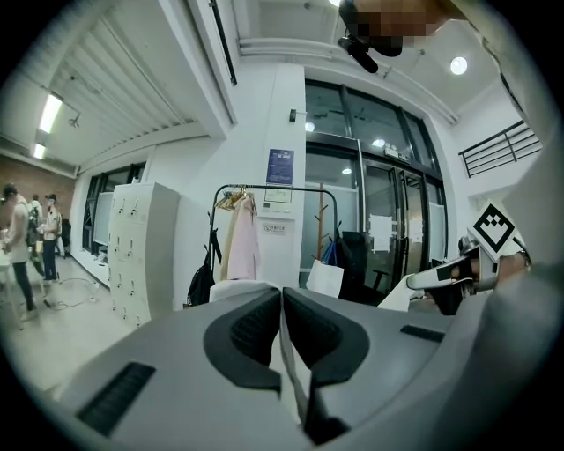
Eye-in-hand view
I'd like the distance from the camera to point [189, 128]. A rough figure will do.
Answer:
1.4 m.
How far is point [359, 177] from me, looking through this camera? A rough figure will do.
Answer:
1.8 m.
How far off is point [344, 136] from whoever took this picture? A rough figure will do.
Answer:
2.1 m.
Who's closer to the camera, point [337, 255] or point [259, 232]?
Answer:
Point [337, 255].
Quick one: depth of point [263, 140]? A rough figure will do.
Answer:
1.5 m.
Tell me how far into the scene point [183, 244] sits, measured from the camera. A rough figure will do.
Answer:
1.4 m.
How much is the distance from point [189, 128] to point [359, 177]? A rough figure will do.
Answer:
2.7 m.
